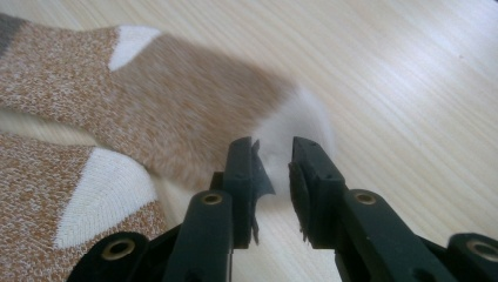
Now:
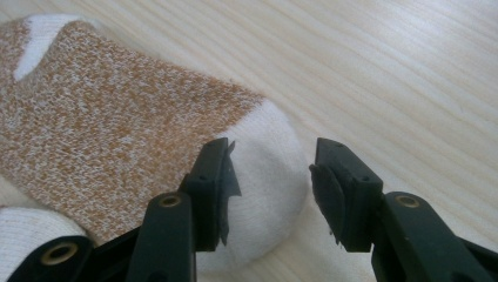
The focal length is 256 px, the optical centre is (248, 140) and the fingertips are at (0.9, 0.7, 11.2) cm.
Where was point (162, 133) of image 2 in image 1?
[214, 111]
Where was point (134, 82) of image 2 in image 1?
[197, 71]
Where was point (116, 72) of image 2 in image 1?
[186, 63]
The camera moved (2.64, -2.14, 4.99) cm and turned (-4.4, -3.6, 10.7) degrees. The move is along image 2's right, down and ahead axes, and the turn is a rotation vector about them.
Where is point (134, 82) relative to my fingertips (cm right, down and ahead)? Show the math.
In image 1: (197, 71)
Lens distortion: small
Corrected for the turn = (197, 71) rotated by (4.4, 3.6, -10.7) degrees = (199, 60)
Shift in x = 199 - 134 = 65 px
Pixels from centre = 199 - 248 = -49 px
Depth = (focal length * move right - pixels from centre * move ahead) / shift = (256 * 2.64 - (-49) * 4.99) / 65 = (675.84 - (-244.51)) / 65 = 920.35 / 65 = 14.2 cm
Right of the camera = (x - centre x) * depth / focal length = (134 - 248) * 14.2 / 256 = -6.3 cm
Down from the camera = (y - centre y) * depth / focal length = (82 - 140) * 14.2 / 256 = -3.2 cm
From the fingertips = (right, down, depth) - fingertips = (-6.3, -3.2, 14.2) - (0.9, 0.7, 11.2) = (-7.2, -3.9, 3.0) cm
Is that point where the fingertips would close? no
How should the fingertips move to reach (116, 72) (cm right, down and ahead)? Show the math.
In image 1: (186, 63)
Lens distortion: small
Corrected for the turn = (186, 63) rotated by (4.4, 3.6, -10.7) degrees = (186, 54)
Shift in x = 186 - 116 = 70 px
Pixels from centre = 186 - 248 = -62 px
Depth = (focal length * move right - pixels from centre * move ahead) / shift = (256 * 2.64 - (-62) * 4.99) / 70 = (675.84 - (-309.38)) / 70 = 985.22 / 70 = 14.1 cm
Right of the camera = (x - centre x) * depth / focal length = (116 - 248) * 14.1 / 256 = -7.3 cm
Down from the camera = (y - centre y) * depth / focal length = (72 - 140) * 14.1 / 256 = -3.7 cm
From the fingertips = (right, down, depth) - fingertips = (-7.3, -3.7, 14.1) - (0.9, 0.7, 11.2) = (-8.2, -4.4, 2.9) cm
Is that point where the fingertips would close? no
